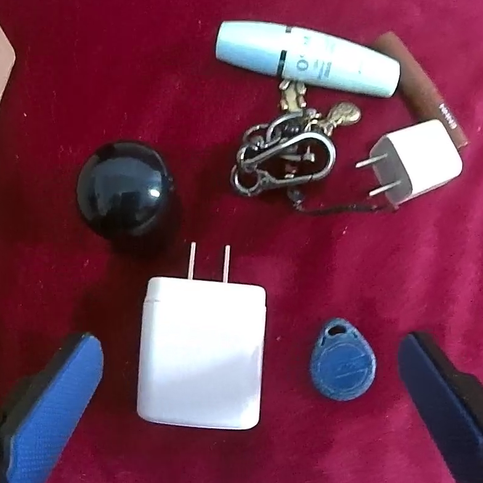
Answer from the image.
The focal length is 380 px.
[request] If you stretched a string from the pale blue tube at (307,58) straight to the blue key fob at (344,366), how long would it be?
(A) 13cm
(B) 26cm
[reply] A
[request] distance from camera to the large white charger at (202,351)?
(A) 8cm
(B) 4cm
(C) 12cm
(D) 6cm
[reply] C
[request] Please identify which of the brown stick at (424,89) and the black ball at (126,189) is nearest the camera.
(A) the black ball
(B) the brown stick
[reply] A
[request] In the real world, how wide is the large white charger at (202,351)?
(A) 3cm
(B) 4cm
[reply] B
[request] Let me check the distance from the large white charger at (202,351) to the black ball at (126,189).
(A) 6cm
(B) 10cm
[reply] A
